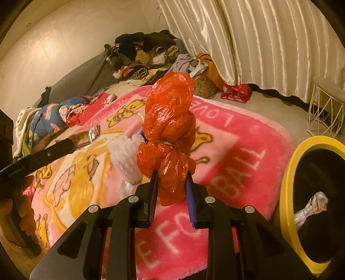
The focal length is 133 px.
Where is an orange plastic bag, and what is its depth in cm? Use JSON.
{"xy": [170, 127], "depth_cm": 11.1}
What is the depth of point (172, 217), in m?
0.180
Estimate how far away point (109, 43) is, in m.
1.630
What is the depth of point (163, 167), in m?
0.110
